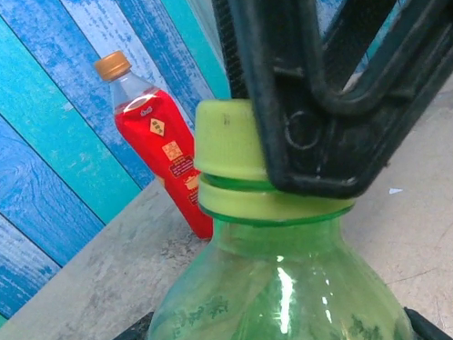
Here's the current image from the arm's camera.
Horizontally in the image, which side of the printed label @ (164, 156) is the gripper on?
Right.
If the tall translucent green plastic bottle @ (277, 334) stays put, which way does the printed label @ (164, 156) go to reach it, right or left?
Right.
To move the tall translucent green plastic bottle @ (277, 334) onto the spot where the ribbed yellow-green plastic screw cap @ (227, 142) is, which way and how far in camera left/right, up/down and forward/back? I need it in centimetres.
Left 0.8 cm, up 3.3 cm and back 0.4 cm.
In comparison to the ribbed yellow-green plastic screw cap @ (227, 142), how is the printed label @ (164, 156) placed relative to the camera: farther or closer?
Farther.
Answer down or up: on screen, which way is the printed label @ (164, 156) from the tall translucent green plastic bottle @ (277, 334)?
Up.
